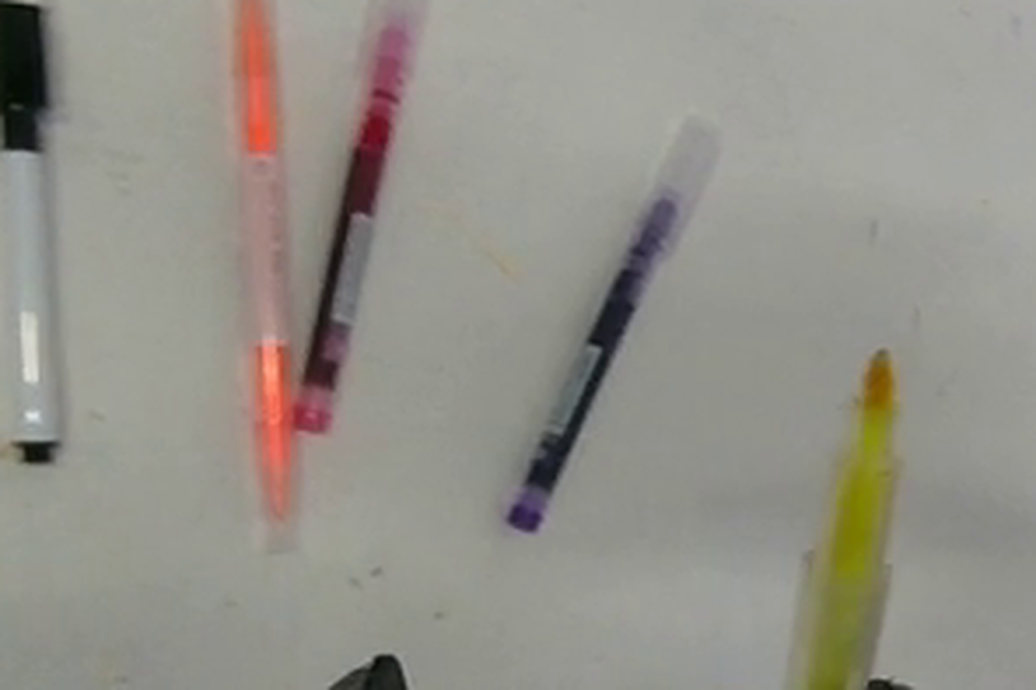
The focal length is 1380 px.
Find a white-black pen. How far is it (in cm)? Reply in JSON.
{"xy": [15, 54], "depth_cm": 30.8}
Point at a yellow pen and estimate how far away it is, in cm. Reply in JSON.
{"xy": [848, 579], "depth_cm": 14.5}
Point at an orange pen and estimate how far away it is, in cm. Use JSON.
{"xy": [264, 229], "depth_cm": 34.8}
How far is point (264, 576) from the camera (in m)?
0.355
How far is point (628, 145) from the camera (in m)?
0.421
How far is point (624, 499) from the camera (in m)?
0.422
